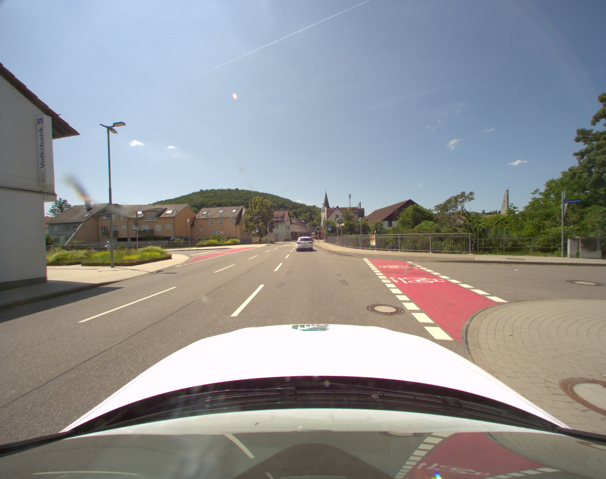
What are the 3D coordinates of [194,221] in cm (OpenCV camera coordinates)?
(-2798, -399, 5624)

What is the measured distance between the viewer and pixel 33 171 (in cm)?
827

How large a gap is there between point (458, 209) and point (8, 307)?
21.3 metres

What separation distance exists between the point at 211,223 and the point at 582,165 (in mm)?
58148

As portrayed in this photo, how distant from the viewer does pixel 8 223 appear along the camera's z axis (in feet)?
24.9

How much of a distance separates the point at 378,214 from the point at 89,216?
236ft

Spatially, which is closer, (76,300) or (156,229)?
(76,300)

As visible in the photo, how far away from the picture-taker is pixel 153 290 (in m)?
7.14

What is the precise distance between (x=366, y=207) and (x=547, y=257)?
12.1 meters

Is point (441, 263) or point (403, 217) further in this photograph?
point (403, 217)

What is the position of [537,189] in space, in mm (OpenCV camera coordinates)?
(32637, -6799, 32079)

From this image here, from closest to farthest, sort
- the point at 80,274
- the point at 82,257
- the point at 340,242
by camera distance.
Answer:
the point at 80,274
the point at 82,257
the point at 340,242

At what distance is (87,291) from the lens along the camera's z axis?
7549 mm

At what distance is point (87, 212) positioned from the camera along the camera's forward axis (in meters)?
54.0

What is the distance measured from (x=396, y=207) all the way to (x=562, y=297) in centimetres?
5449

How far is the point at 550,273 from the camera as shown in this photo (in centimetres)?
849

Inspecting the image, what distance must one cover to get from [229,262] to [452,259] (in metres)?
13.2

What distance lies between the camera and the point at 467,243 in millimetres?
15746

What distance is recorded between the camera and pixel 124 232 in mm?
51073

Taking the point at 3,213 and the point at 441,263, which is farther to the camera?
the point at 441,263

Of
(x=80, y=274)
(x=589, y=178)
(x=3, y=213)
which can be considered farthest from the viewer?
(x=589, y=178)

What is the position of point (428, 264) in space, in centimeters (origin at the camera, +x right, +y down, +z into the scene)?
(617, 130, 1155)

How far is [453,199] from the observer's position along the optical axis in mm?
15821
